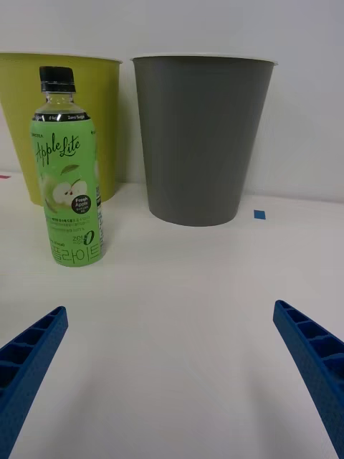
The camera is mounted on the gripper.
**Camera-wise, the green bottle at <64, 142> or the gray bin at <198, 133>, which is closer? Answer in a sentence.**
The green bottle sits closer.

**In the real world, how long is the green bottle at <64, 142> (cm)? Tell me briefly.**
Around 20.5 centimetres long.

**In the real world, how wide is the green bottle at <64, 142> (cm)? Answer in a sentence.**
My estimate is 6.0 centimetres.

